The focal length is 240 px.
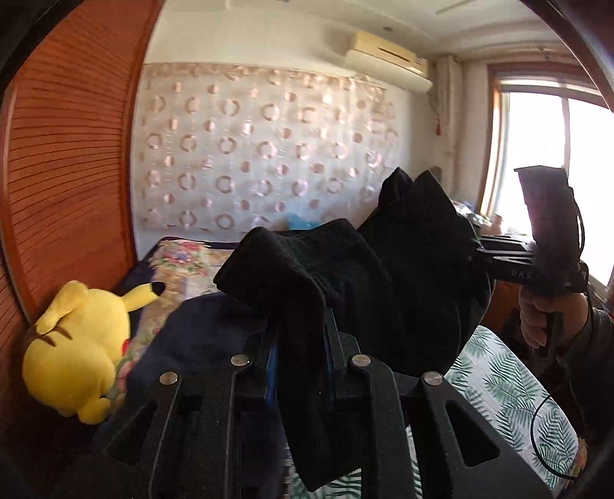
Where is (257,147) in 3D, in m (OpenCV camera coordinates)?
(-0.348, -0.868, 1.691)

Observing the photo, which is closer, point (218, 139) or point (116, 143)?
point (116, 143)

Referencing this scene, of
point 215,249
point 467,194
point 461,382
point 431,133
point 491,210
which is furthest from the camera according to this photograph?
point 431,133

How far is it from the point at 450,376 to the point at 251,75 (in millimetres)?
2068

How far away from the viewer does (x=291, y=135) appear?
170.6 cm

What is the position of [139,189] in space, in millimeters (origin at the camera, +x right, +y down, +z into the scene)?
(-1356, -579, 1581)

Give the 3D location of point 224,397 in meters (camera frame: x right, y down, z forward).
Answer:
(-0.022, 0.039, 0.056)

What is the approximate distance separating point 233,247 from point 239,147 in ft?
2.889

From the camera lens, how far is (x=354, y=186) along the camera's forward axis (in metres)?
1.978

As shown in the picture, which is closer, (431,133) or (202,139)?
(202,139)

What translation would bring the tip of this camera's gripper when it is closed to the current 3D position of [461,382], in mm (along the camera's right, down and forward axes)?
(269, 174, 161)

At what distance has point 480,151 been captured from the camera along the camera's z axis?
1450mm

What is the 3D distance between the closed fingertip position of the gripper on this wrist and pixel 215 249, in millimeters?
1203

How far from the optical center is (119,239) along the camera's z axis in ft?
2.637

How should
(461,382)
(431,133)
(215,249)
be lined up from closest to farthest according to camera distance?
(461,382) → (215,249) → (431,133)

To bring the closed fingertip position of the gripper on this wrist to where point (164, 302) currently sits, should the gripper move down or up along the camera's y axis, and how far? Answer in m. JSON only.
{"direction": "down", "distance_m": 0.121}

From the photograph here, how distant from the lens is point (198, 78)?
1.323m

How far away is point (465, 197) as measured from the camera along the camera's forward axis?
1.687 meters

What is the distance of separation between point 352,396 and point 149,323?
75.7cm

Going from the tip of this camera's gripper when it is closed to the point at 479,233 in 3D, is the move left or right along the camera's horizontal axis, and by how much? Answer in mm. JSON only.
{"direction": "right", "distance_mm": 1389}

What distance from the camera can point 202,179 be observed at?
1.694 meters

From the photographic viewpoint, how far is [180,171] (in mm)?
1620

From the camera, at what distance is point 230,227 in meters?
1.901

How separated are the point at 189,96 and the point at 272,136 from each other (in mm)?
774

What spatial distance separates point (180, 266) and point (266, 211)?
1047 millimetres

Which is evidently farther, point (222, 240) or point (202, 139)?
point (222, 240)

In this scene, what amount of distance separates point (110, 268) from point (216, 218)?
118.3cm
